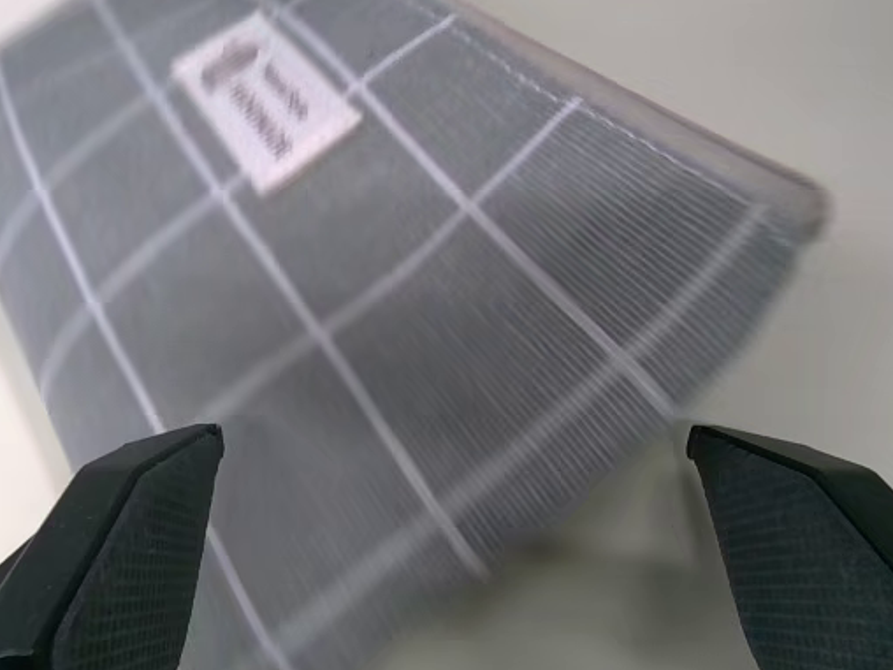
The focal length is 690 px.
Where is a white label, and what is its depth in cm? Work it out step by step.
Location: (276, 113)
Opposite edges: (217, 131), (311, 64)
Size in pixels = √((311 - 217)² + (131 - 64)²) = 115 px
True size ≈ 2.3 cm
Distance from the camera = focal length × true size / size in pixels = 690 × 2.3 / 115 = 13.8 cm
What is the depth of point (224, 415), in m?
0.114
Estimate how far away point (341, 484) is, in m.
0.103
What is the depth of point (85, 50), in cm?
16.2
